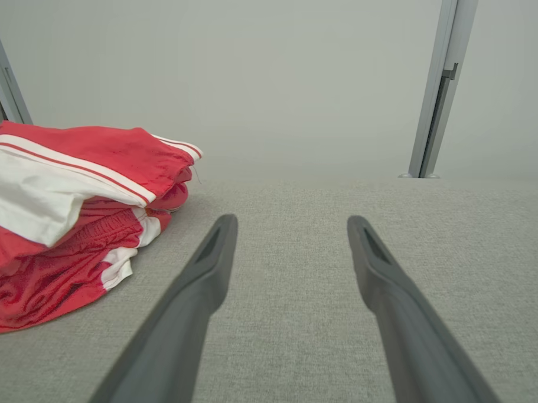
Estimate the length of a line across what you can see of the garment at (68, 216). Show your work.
True size ≈ 18.9 cm
Edge pixels: (24, 328), (103, 127)
Size in the image = sqrt((103 - 24)^2 + (328 - 127)^2) = 216 px
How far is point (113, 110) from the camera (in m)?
0.706
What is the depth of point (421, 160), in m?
0.733
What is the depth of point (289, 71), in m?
0.637
